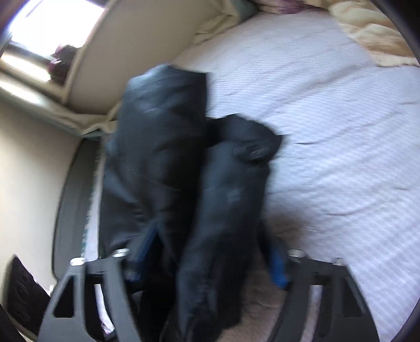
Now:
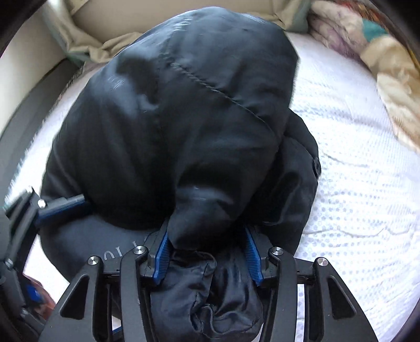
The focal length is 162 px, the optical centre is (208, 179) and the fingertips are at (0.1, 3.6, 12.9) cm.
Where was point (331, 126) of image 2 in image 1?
[302, 107]
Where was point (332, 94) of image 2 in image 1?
[295, 69]
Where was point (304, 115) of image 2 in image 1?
[271, 114]
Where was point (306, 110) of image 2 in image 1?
[273, 107]
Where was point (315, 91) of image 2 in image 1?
[278, 79]
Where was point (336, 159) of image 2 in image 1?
[313, 142]
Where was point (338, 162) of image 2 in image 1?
[317, 143]
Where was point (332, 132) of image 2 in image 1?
[303, 114]
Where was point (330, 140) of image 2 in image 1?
[302, 125]
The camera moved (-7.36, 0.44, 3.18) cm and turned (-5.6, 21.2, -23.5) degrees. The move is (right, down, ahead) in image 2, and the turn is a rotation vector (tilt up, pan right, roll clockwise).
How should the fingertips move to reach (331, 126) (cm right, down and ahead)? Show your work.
Match in image 1: (302, 107)
Lens distortion: too large to triangulate
Depth ≈ 14.3 cm
Right of the camera ≈ 14.7 cm
Down from the camera ≈ -6.4 cm
Offset = (right, down, depth) - fingertips = (14.7, -6.4, 14.3) - (0.1, 3.6, 12.9) = (14.6, -10.0, 1.4) cm
Is that point where the fingertips would close? no
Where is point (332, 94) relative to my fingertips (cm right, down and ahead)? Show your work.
Match in image 1: (295, 69)
Lens distortion: too large to triangulate
Depth ≈ 16.5 cm
Right of the camera ≈ 18.9 cm
Down from the camera ≈ -13.0 cm
Offset = (right, down, depth) - fingertips = (18.9, -13.0, 16.5) - (0.1, 3.6, 12.9) = (18.8, -16.6, 3.6) cm
Is that point where the fingertips would close? no
